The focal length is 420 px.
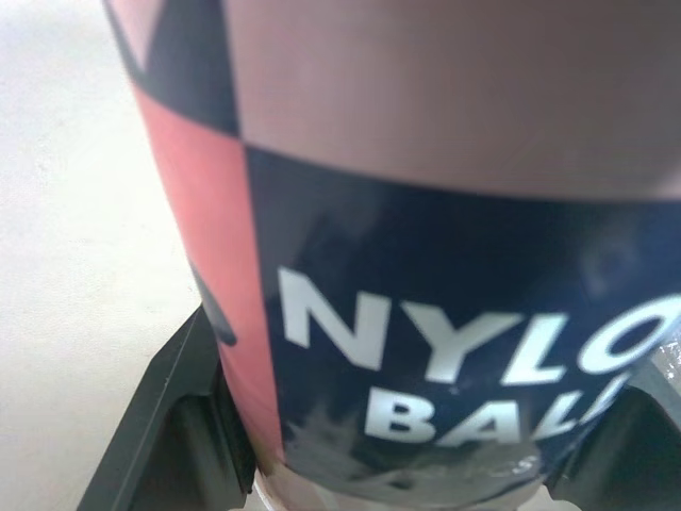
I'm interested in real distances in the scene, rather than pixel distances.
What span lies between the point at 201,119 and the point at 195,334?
0.036 m

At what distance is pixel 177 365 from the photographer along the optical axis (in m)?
0.061

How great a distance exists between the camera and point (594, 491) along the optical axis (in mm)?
67

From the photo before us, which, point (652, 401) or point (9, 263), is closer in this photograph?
point (652, 401)

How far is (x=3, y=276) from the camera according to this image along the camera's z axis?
0.111 meters

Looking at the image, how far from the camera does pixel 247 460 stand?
0.068m

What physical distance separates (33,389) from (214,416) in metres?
0.069

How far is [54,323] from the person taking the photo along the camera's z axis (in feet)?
0.356

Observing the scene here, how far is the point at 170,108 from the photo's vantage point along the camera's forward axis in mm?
45

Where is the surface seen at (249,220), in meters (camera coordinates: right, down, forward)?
(-0.010, -0.004, 0.047)

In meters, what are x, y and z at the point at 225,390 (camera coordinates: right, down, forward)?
(-0.017, 0.020, 0.061)

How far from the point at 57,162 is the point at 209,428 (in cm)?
11.9

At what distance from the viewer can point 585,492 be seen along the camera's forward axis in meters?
0.068

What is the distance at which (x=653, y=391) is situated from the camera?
0.203 feet

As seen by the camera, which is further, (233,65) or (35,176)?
(35,176)

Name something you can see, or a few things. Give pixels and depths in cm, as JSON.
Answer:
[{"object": "tube", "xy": [447, 266], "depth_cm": 4.3}]

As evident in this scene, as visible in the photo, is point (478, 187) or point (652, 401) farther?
point (652, 401)

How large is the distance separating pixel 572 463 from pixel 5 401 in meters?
0.120
